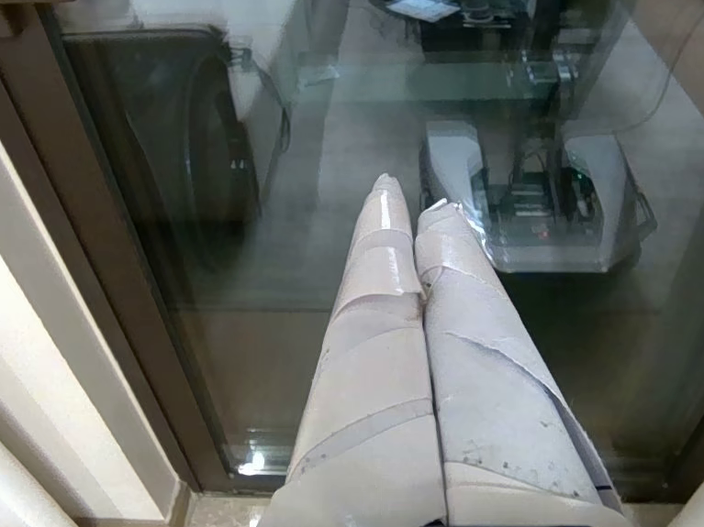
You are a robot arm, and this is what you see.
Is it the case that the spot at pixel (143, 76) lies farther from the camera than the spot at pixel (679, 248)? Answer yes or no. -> No
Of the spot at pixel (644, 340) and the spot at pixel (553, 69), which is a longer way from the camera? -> The spot at pixel (644, 340)
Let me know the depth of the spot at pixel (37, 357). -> 0.774 m
